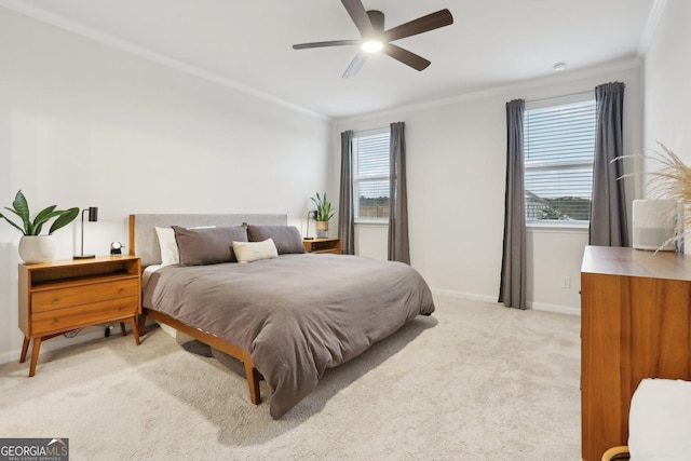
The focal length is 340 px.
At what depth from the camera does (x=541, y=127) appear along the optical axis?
3.88 m

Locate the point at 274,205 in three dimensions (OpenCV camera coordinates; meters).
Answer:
(-0.94, -0.33, 4.57)

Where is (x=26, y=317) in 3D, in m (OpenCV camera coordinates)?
(-2.14, 0.59, 2.29)

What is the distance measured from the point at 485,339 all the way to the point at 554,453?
1.41 m

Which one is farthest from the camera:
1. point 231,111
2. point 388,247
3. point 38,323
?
point 388,247

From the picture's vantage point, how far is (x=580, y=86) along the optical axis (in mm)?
3617

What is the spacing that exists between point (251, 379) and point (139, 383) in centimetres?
81

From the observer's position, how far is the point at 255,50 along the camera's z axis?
3195 millimetres

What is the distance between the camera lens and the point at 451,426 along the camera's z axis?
5.76ft

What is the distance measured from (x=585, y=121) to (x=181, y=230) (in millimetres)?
4250

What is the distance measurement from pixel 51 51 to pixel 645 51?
5003 millimetres

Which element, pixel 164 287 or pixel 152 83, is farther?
pixel 152 83

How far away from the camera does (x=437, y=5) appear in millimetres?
2490

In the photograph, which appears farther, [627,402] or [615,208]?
[615,208]

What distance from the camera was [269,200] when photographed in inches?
177

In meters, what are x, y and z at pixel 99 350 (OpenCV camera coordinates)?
(-1.94, 0.95, 2.70)

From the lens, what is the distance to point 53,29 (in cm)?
269

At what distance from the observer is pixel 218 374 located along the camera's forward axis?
2.30 meters

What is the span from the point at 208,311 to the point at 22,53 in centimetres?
241

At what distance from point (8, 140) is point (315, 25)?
2448 millimetres

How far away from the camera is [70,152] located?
9.19 ft

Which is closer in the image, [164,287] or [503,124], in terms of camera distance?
[164,287]

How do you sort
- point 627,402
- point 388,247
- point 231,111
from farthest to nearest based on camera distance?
point 388,247
point 231,111
point 627,402
